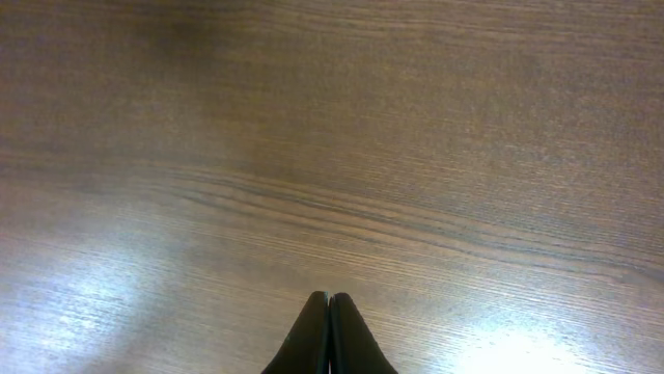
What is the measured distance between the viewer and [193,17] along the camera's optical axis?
1.011ft

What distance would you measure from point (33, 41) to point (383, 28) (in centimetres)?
34.7

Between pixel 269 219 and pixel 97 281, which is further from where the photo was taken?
pixel 97 281

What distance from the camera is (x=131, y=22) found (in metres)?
0.318

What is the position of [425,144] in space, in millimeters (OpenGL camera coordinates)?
(81, 34, -282)

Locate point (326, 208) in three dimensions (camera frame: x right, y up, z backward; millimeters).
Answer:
(-2, -20, -298)

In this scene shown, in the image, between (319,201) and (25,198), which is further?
(25,198)

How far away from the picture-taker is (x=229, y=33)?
0.304 meters

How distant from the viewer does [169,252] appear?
12.78 inches

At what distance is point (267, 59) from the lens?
299mm

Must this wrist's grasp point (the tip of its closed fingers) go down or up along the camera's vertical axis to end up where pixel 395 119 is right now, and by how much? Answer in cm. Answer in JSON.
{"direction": "up", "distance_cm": 9.0}

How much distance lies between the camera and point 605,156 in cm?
26.1

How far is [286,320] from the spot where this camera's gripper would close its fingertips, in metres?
0.236

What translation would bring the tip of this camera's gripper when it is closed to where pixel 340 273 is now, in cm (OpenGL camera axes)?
(1.1, -4.3, -20.4)

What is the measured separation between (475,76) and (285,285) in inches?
9.54

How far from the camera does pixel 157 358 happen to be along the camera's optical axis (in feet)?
1.094

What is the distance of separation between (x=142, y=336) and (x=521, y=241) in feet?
1.198

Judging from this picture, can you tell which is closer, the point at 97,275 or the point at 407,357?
the point at 407,357

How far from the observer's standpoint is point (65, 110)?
0.334 m

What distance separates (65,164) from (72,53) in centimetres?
11.0

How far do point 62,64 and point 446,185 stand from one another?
0.386m

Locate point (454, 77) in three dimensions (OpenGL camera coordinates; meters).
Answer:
(0.103, 0.089, -0.275)

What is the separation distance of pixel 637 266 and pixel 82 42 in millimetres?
529

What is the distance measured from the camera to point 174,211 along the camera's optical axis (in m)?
0.321

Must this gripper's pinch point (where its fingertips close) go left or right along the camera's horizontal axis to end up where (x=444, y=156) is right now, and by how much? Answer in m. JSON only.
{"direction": "right", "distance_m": 0.096}

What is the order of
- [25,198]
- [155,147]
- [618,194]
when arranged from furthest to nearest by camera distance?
[25,198] → [155,147] → [618,194]

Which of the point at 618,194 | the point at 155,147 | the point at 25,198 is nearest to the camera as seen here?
the point at 618,194
